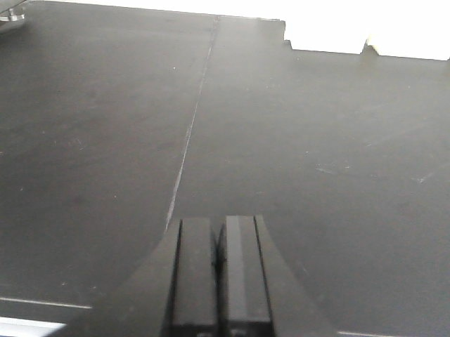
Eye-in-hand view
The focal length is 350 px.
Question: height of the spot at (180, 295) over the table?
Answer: approximately 15.1cm

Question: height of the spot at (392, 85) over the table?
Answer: approximately 0.0cm

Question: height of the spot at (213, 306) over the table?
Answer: approximately 15.2cm

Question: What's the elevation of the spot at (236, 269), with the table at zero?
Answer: approximately 15.1cm

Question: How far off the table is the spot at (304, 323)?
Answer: approximately 16.0cm

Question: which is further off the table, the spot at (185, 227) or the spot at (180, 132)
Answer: the spot at (185, 227)

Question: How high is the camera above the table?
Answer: approximately 22.5cm

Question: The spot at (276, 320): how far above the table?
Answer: approximately 15.9cm

